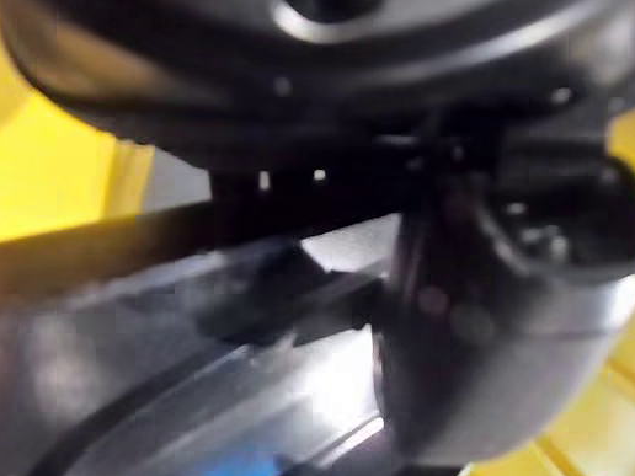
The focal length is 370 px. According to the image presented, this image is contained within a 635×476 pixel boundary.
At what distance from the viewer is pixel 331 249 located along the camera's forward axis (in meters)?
0.082

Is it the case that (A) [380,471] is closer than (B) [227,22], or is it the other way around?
(B) [227,22]

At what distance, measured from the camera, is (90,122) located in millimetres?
61

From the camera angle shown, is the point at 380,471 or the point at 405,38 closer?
the point at 405,38

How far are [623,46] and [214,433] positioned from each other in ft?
0.340

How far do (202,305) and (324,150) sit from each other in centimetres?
3.8

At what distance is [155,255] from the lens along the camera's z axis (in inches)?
2.69

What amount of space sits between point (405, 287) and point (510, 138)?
0.029m

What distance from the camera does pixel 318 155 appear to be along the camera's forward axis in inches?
2.57

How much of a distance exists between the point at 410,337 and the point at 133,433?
6.1 cm

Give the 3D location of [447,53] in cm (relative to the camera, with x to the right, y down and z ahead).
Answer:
(1.5, -2.1, 4.4)

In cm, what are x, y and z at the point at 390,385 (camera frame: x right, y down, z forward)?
(1.6, 3.2, 7.8)

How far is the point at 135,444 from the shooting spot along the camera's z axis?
0.077 meters

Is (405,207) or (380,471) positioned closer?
(405,207)

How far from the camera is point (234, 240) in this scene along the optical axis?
0.074 meters

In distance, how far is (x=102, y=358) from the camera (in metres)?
0.066

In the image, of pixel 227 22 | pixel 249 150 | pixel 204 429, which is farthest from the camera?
pixel 204 429

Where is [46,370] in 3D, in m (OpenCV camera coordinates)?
(-0.047, 0.023, 0.062)

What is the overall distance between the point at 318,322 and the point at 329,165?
4.0cm

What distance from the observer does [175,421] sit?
3.16 inches

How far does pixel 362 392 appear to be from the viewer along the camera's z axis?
0.112 m

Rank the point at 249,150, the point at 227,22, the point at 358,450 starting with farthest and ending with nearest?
the point at 358,450
the point at 249,150
the point at 227,22

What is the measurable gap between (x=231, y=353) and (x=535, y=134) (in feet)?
0.229
